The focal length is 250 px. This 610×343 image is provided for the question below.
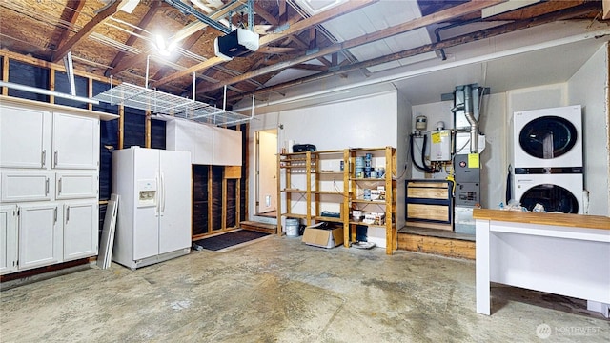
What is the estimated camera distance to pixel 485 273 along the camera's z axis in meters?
2.44

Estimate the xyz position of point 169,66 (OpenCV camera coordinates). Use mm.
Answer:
(-2296, -1781, 4246)

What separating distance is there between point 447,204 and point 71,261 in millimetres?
6046

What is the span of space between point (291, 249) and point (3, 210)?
3.77m

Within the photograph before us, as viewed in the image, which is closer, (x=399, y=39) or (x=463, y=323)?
(x=463, y=323)

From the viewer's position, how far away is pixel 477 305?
8.08ft

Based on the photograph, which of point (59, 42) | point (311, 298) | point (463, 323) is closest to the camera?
point (463, 323)

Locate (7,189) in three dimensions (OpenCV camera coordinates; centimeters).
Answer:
(-350, 21, 295)

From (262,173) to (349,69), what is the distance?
3.62 metres

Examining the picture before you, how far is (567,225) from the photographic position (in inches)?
81.8

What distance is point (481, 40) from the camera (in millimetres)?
3359

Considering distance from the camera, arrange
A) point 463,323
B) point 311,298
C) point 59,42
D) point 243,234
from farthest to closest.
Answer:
point 243,234 > point 59,42 > point 311,298 > point 463,323

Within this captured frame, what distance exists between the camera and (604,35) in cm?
275

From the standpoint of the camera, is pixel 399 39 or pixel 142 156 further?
pixel 142 156

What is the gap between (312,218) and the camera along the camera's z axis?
16.8 ft

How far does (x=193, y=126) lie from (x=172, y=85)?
0.87 meters

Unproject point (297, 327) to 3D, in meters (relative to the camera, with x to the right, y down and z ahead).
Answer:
(-0.06, 1.39, 2.24)

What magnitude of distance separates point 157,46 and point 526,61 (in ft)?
15.6

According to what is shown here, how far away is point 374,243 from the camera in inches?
186

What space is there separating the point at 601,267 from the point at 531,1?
8.62 ft

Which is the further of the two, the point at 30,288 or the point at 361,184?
the point at 361,184

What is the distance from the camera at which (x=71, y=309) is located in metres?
2.58

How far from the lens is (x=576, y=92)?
372 centimetres
